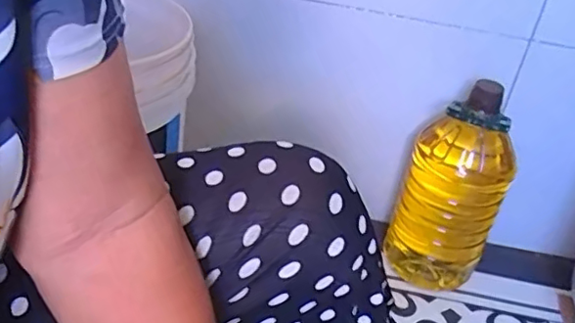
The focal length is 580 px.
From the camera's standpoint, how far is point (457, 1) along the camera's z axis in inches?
33.83

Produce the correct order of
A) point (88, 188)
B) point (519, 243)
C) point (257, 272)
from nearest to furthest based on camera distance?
point (88, 188) → point (257, 272) → point (519, 243)

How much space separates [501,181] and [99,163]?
0.68 metres

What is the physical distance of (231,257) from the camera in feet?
1.36

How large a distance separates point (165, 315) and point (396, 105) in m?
0.66

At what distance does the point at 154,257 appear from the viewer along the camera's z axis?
0.36m

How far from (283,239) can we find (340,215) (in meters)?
0.05

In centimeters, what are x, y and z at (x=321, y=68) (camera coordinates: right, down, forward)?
(5.4, -14.8, 92.9)

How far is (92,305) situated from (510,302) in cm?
82.6

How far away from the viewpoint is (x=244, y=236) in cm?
41.4

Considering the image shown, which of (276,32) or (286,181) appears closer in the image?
(286,181)

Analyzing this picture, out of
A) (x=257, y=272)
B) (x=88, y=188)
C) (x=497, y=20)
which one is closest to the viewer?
(x=88, y=188)

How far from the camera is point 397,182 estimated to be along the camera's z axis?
37.61 inches

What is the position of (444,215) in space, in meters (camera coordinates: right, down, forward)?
(0.247, 0.085, 0.919)

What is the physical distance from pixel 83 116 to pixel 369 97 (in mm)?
673

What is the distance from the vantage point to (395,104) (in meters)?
0.93

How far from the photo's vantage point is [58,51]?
0.28 m

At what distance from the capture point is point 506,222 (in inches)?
46.74

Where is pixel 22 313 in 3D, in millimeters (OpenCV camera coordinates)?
(-182, 105, 403)

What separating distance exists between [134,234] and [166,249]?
2.2cm

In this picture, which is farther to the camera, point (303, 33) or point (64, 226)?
point (303, 33)

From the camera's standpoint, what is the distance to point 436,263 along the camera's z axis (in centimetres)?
96.8
